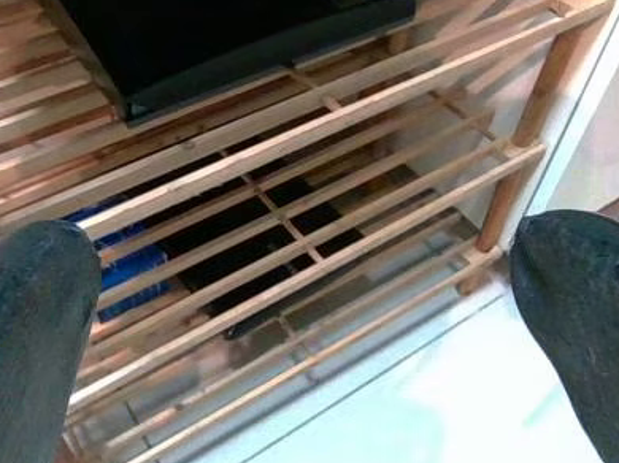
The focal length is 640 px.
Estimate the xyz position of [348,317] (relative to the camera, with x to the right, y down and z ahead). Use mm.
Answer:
(49, 114, 855)

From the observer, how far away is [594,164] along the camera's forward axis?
0.759 metres

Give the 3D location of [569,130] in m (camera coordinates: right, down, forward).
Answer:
(0.271, -0.106, 0.681)

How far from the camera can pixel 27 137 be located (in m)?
0.461

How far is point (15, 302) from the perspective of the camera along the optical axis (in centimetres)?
6.9

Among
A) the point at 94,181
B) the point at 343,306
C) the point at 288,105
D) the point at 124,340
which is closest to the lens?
the point at 94,181

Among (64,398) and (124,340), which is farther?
(124,340)

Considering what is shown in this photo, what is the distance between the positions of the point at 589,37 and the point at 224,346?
1.824 feet

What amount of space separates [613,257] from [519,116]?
2.205 feet

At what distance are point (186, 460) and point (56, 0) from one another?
1.737ft

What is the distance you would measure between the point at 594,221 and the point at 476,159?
25.62 inches

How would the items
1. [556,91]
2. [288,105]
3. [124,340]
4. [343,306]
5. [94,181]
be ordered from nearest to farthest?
[94,181] < [288,105] < [124,340] < [556,91] < [343,306]

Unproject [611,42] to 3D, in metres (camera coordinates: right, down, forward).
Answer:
(0.278, -0.176, 0.596)

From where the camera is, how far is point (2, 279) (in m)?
0.071

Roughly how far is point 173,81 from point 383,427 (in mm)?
520

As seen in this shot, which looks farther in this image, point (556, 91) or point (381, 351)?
point (381, 351)

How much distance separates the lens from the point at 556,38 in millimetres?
609

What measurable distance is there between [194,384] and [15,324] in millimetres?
782

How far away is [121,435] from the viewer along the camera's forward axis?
0.719 metres

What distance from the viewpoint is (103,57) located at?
43.1 centimetres

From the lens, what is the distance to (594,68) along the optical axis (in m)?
0.621

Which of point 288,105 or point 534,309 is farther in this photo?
point 288,105

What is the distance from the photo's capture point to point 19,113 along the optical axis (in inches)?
18.69
